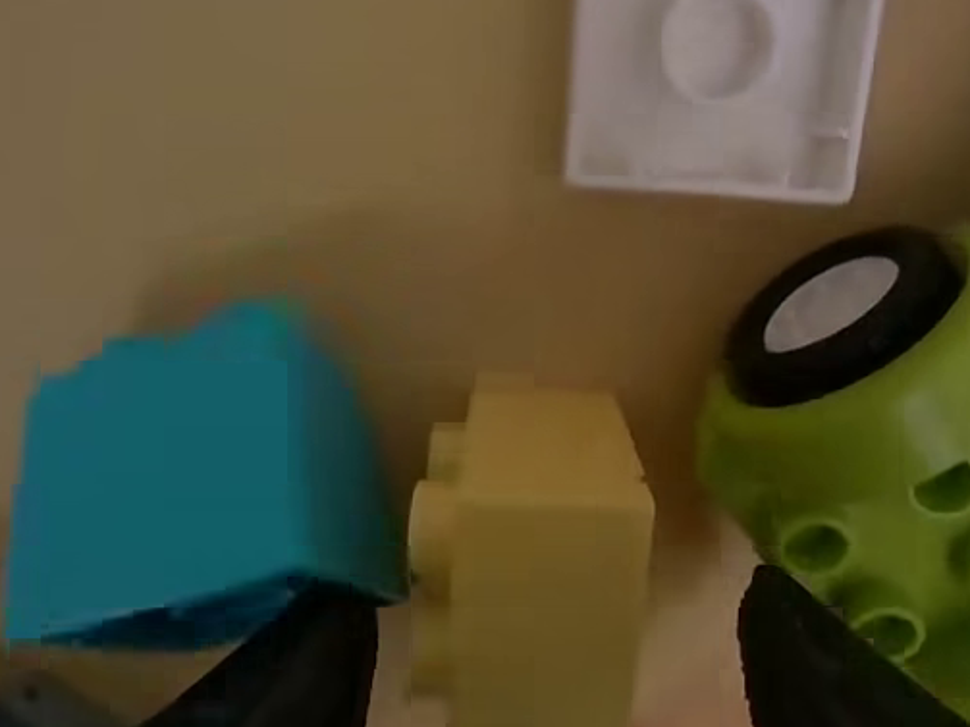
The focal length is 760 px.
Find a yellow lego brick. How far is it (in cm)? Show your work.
Position in the image: (531, 540)
Opposite edges: (417, 588), (645, 588)
Apparent size = 645 - 417 = 228 px
Physical size ≈ 2.3 cm
Depth = focal length * physical size / apparent size = 760 * 2.3 / 228 = 7.7 cm
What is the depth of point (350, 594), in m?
0.085
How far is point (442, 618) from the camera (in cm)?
7.6
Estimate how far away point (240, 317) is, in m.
0.087
